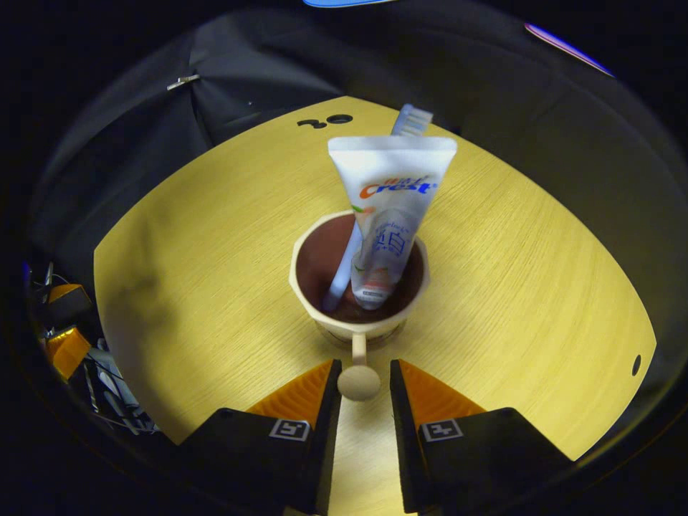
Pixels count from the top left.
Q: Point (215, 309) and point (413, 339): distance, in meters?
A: 0.260 m
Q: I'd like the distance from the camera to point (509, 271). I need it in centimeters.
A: 25.0 cm
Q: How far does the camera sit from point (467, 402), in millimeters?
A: 74 mm
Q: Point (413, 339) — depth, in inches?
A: 8.9 in
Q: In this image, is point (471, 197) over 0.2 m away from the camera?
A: yes
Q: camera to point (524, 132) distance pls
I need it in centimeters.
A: 26.9 cm
